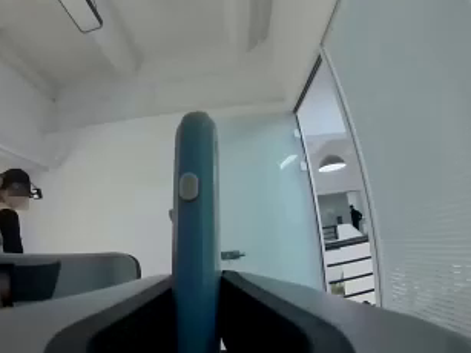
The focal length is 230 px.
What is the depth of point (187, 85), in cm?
281.2
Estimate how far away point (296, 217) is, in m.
2.096
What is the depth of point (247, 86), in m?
2.744
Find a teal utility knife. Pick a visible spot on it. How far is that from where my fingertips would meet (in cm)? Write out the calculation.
Where the fingertips would meet: pixel (194, 268), depth ≈ 10.7 cm
Teal utility knife: pixel (195, 235), depth ≈ 8.7 cm
Ahead = object depth - fingertip depth = 8.7 - 10.7 = -2.0 cm
Right of the fingertips ≈ 0.2 cm
Down from the fingertips ≈ -2.4 cm
Distance = √(ahead² + right² + down²) = √((-2.0)² + 0.2² + (-2.4)²) = 3.1 cm
